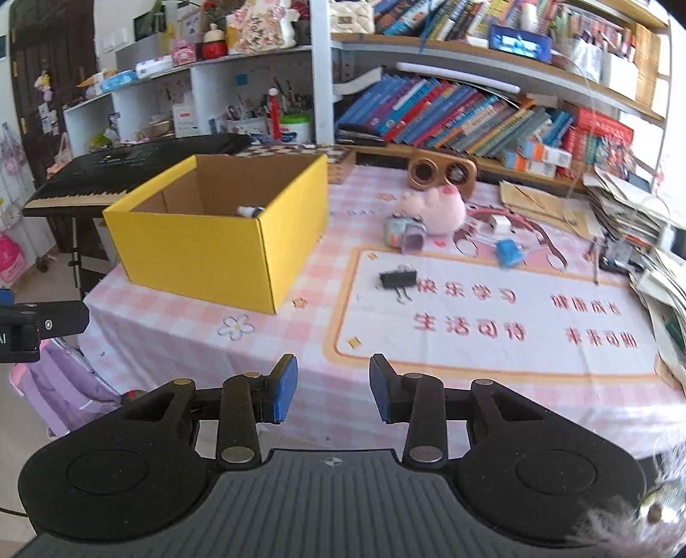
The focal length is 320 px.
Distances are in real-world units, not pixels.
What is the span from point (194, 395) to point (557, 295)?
45.6 centimetres

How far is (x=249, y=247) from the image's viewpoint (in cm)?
29.7

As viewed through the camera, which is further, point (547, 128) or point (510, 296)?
point (547, 128)

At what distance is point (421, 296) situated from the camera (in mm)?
375

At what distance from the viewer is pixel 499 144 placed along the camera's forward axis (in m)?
0.695

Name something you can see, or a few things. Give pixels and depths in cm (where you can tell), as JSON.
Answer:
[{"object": "black binder clip", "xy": [398, 278], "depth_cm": 37.9}, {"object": "pink plush toy", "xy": [431, 208], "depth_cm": 44.4}, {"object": "small patterned case", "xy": [405, 234], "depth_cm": 42.5}, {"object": "small spray bottle", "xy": [251, 210]}, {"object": "yellow cardboard box", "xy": [206, 253], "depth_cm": 31.8}]

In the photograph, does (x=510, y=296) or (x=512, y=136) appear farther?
(x=512, y=136)

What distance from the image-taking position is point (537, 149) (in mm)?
616

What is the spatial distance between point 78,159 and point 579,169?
5.848 ft

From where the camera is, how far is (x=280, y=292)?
354mm

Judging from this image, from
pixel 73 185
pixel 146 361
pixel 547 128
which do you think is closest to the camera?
pixel 146 361

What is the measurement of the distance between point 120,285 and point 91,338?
0.115m

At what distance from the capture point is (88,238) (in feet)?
5.394

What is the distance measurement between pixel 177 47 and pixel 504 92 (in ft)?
3.115

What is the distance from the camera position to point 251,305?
352mm

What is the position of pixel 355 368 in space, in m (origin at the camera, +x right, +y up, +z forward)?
(0.023, -0.080, 0.296)

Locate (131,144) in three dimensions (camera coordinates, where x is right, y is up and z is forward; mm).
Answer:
(-705, 498, 895)

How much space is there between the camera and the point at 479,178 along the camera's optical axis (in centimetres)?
72.7
